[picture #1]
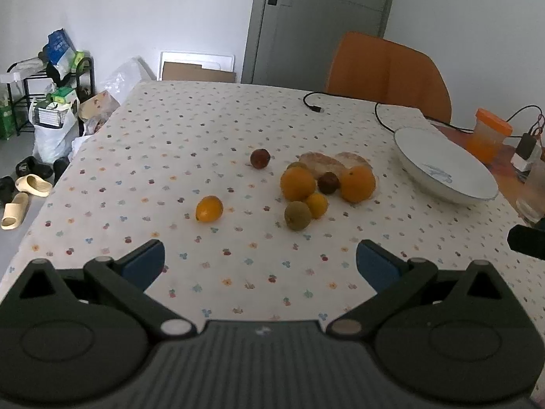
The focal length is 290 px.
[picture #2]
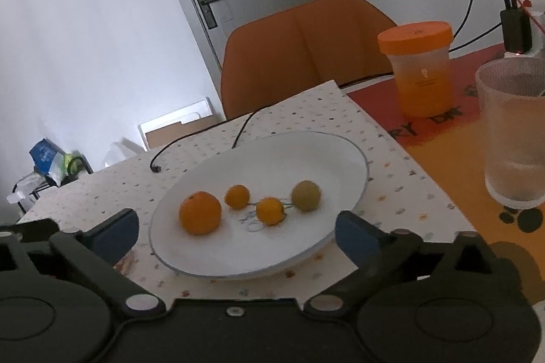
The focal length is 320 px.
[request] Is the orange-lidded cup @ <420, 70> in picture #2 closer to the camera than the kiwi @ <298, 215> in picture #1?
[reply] No.
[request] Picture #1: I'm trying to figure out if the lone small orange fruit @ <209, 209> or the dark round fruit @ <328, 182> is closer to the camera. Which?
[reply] The lone small orange fruit.
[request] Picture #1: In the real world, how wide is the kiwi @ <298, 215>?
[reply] ~2.6 centimeters.
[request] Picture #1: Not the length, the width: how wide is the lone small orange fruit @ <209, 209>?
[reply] ~2.6 centimeters.
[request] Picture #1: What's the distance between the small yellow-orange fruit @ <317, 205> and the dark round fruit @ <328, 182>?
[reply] ~4.9 centimeters.
